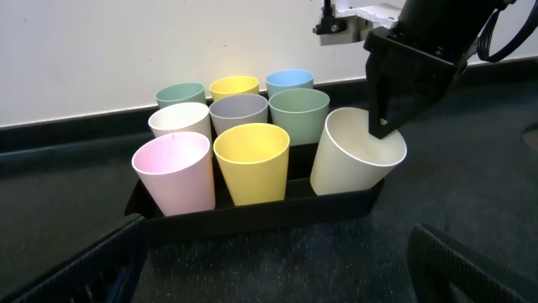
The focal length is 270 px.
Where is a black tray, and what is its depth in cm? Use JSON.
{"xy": [252, 220], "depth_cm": 26.6}
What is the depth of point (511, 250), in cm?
23.9
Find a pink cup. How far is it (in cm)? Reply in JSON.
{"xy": [174, 173], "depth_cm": 23.4}
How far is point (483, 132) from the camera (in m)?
0.403
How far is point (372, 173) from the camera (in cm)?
24.2
